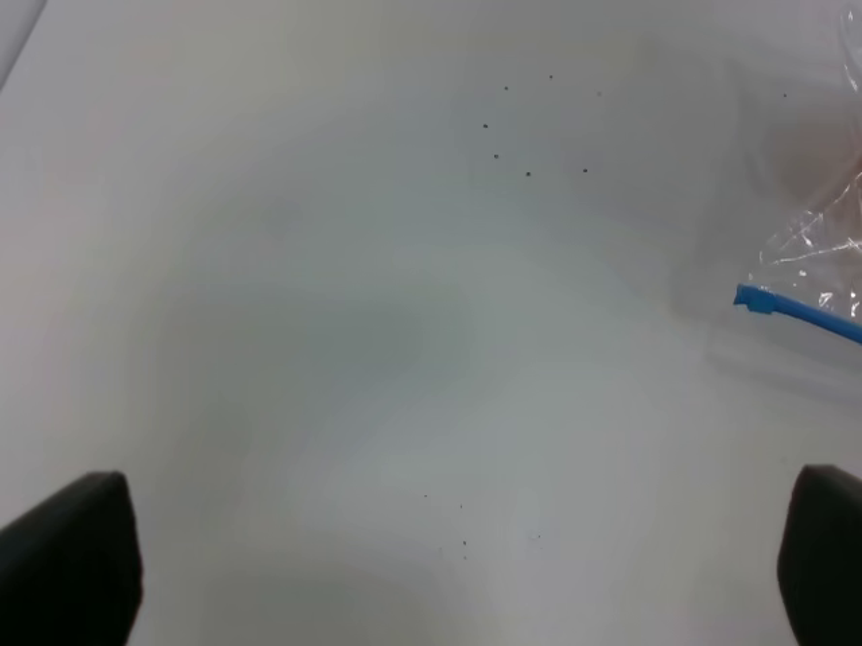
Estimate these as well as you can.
Q: Relative to my gripper, is the blue strip on the left or the right?
A: right
Q: How far ahead of the fingertips is the blue strip, measured along the gripper's pointing direction, in centimetres?
A: 30.9cm
